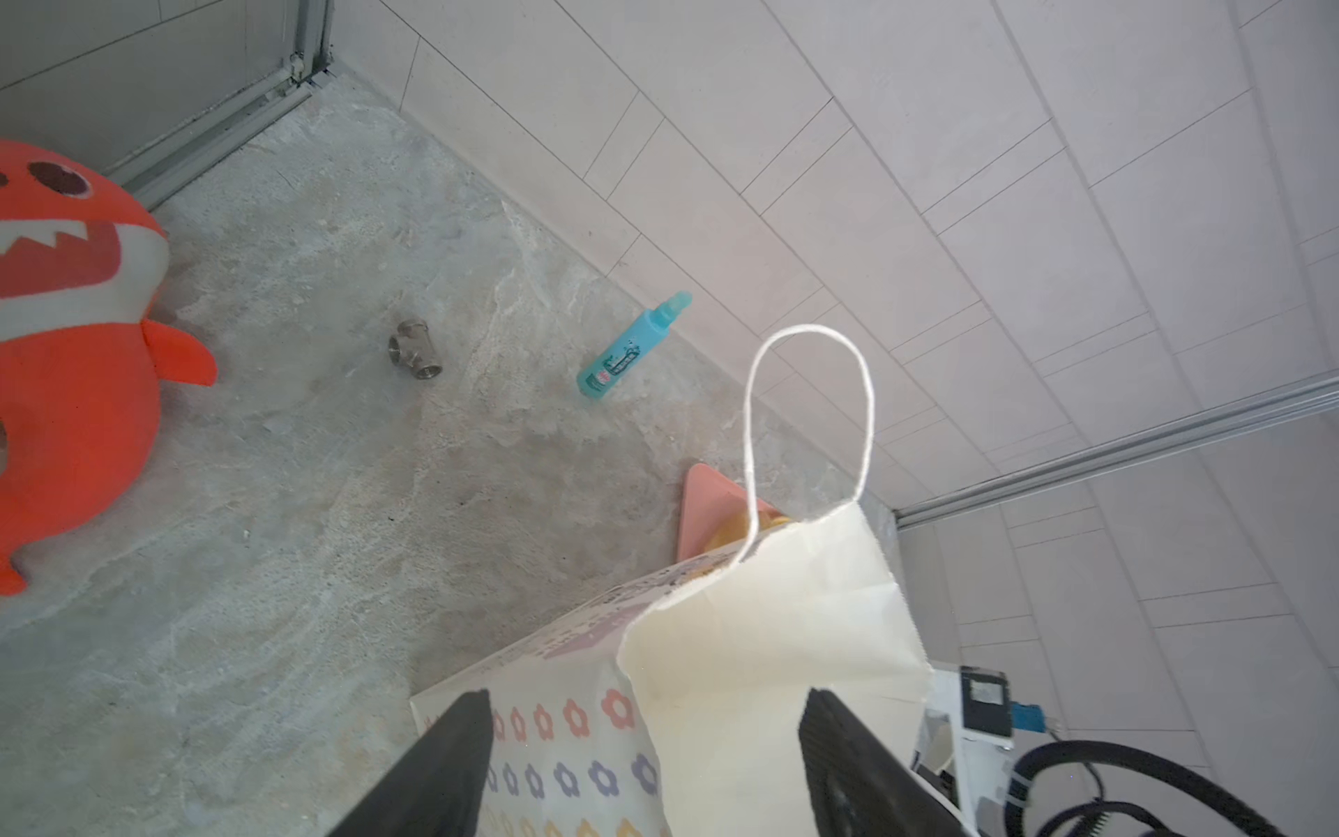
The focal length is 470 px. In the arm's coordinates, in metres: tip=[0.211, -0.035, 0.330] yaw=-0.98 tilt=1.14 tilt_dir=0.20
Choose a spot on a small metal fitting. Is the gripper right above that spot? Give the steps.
Small metal fitting: pixel (411, 344)
Spot straight below the gripper: (330, 731)
Offset right in the picture ≈ -0.022 m (as if seen from straight overhead; perspective puts the point's pixel right of the landing spot)
Offset up in the picture ≈ 0.280 m
Picture right, in the arm's axes = (cos(yaw), sin(yaw)) = (cos(-0.98), sin(-0.98)) = (0.557, -0.830)
Picture up, in the arm's axes = (-sin(yaw), cos(yaw)) = (0.830, 0.557)
Move = offset right × picture right + offset up × picture up = -0.022 × (0.557, -0.830) + 0.280 × (0.830, 0.557) = (0.220, 0.174) m
Target = tip + move = (0.211, -0.035) + (0.220, 0.174) = (0.431, 0.139) m
Distance to move = √(0.220² + 0.174²) = 0.280 m
Lined up (within 0.02 m)? 0.280 ≥ 0.02, so no
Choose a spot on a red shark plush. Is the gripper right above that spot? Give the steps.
Red shark plush: pixel (104, 381)
Spot straight below the gripper: (330, 731)
Offset right in the picture ≈ -0.163 m
Offset up in the picture ≈ 0.157 m
Picture right, in the arm's axes = (cos(yaw), sin(yaw)) = (cos(-0.98), sin(-0.98)) = (0.557, -0.830)
Picture up, in the arm's axes = (-sin(yaw), cos(yaw)) = (0.830, 0.557)
Move = offset right × picture right + offset up × picture up = -0.163 × (0.557, -0.830) + 0.157 × (0.830, 0.557) = (0.040, 0.223) m
Target = tip + move = (0.211, -0.035) + (0.040, 0.223) = (0.251, 0.188) m
Distance to move = √(0.040² + 0.223²) = 0.227 m
Lined up (within 0.02 m)? 0.227 ≥ 0.02, so no
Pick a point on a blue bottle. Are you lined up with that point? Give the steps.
Blue bottle: pixel (644, 335)
Spot straight below the gripper: (330, 731)
Offset right in the picture ≈ 0.166 m
Offset up in the picture ≈ 0.327 m
Picture right, in the arm's axes = (cos(yaw), sin(yaw)) = (cos(-0.98), sin(-0.98)) = (0.557, -0.830)
Picture up, in the arm's axes = (-sin(yaw), cos(yaw)) = (0.830, 0.557)
Move = offset right × picture right + offset up × picture up = 0.166 × (0.557, -0.830) + 0.327 × (0.830, 0.557) = (0.364, 0.044) m
Target = tip + move = (0.211, -0.035) + (0.364, 0.044) = (0.575, 0.009) m
Distance to move = √(0.364² + 0.044²) = 0.367 m
Lined up (within 0.02 m)? 0.367 ≥ 0.02, so no
